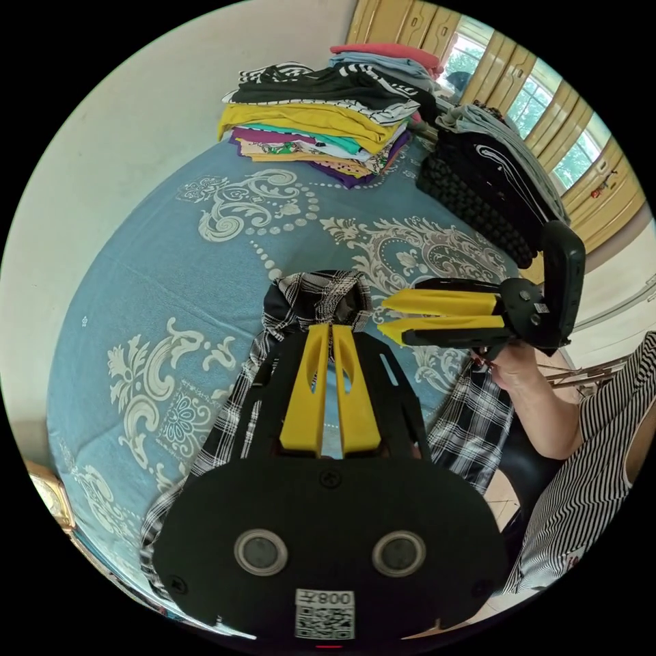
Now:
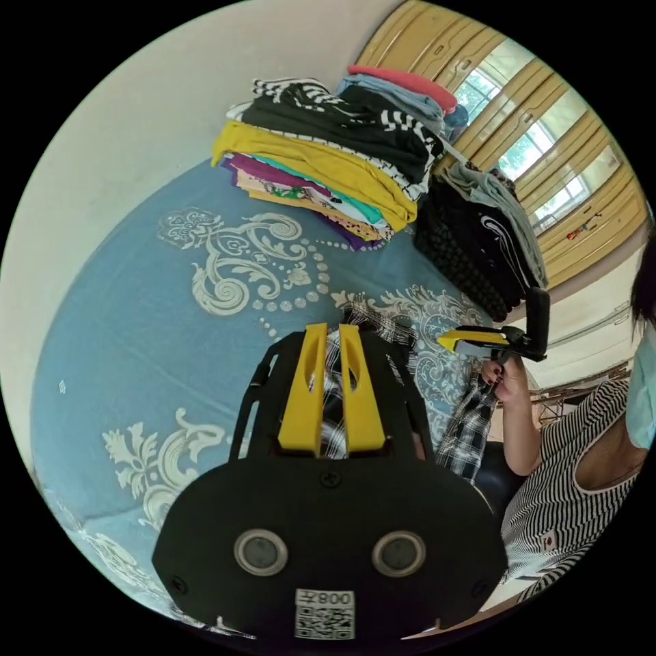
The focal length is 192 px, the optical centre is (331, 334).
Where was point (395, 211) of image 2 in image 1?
[367, 136]
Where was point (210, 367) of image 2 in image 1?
[202, 281]
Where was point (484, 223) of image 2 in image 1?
[479, 151]
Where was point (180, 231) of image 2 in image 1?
[194, 192]
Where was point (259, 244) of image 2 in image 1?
[257, 190]
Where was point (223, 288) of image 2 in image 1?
[222, 223]
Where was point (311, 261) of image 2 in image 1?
[303, 197]
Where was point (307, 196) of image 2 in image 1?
[298, 149]
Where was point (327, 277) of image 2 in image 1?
[317, 207]
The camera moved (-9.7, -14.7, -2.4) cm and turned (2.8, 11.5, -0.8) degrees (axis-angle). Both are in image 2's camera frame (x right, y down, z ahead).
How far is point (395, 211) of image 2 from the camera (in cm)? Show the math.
Match in image 1: (367, 136)
Lens distortion: too large to triangulate
Estimated depth ≈ 30.4 cm
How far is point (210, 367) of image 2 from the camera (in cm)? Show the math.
Match in image 1: (202, 281)
Lens distortion: too large to triangulate
Estimated depth ≈ 28.5 cm
